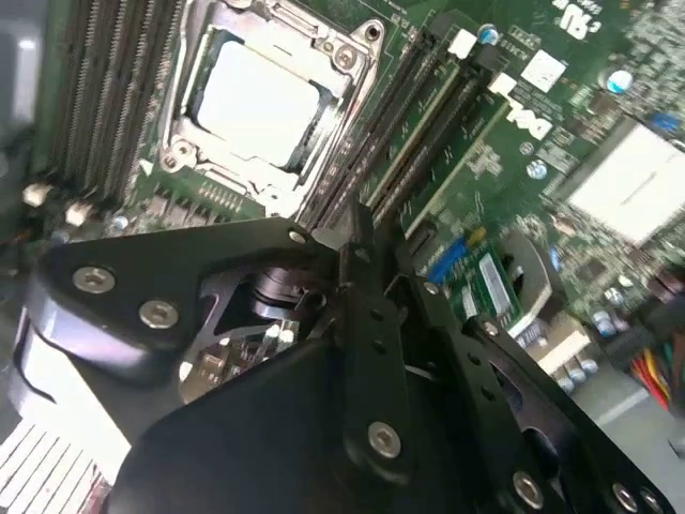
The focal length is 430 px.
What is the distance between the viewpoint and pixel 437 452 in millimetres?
75

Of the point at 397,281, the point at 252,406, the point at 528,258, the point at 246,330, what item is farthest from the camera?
the point at 528,258

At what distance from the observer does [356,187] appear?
0.200 meters

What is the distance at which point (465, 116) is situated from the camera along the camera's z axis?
17.3 centimetres

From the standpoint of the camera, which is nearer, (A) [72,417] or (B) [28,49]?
(A) [72,417]

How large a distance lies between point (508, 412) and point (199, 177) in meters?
0.173

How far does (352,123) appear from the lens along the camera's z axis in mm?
184

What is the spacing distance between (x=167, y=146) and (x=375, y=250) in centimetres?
11.9

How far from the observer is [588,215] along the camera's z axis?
199mm

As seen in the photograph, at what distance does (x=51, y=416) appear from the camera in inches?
2.99

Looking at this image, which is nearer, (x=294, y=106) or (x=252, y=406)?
(x=252, y=406)

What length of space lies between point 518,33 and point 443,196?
73 millimetres

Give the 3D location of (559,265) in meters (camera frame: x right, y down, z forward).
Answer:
(0.112, 0.006, 0.216)

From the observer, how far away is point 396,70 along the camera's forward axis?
172mm

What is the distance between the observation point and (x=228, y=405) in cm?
6.7

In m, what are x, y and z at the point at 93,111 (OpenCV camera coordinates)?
(-0.112, -0.064, 0.190)

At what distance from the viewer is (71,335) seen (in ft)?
0.223

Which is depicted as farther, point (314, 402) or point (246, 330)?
point (246, 330)

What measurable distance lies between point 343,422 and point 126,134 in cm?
18.2

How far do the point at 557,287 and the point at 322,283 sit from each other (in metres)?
0.086

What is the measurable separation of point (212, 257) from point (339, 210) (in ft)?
0.392

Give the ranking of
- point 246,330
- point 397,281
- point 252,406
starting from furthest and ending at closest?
point 397,281, point 246,330, point 252,406

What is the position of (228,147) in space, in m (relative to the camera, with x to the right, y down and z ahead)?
(-0.050, -0.048, 0.189)
